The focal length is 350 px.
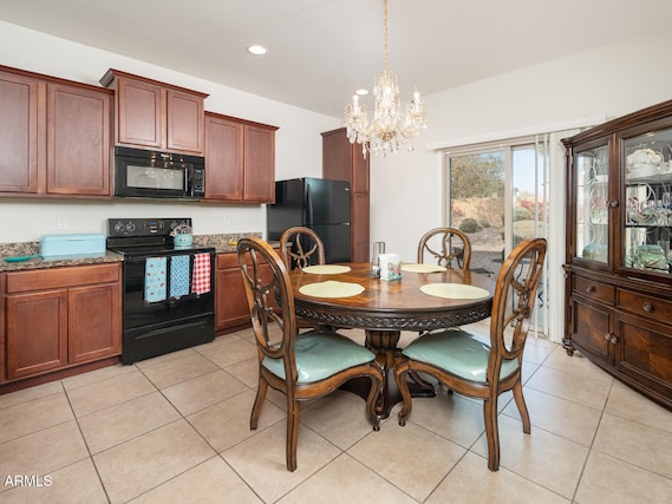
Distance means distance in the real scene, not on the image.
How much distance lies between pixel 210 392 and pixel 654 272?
2.96m

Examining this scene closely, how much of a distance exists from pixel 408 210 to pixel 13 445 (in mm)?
3941

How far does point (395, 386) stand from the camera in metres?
2.31

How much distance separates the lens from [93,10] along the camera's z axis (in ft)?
8.14

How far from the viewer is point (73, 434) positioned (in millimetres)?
1896

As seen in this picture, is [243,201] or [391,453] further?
[243,201]

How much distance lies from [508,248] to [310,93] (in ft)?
9.32

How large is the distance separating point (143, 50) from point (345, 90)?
1990 millimetres

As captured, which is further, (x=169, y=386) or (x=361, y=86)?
(x=361, y=86)

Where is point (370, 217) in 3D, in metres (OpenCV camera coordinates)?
(0.48, -0.48, 4.78)

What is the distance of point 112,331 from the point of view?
8.93ft

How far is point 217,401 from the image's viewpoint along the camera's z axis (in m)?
2.21

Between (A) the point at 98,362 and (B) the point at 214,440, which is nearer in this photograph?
(B) the point at 214,440

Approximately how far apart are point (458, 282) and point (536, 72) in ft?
8.30

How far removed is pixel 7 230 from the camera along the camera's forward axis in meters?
2.71

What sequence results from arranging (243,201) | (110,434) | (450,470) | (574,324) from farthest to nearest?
(243,201), (574,324), (110,434), (450,470)

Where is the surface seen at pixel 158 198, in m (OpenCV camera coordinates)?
(-1.62, -0.49, 3.20)

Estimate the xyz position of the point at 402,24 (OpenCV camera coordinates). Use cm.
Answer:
(51, -174, 261)

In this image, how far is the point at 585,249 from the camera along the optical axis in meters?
2.81

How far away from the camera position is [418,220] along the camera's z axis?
4.27m

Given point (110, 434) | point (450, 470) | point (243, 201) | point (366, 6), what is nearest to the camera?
point (450, 470)

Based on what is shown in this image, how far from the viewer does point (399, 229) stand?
4472 millimetres

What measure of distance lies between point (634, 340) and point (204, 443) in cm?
270
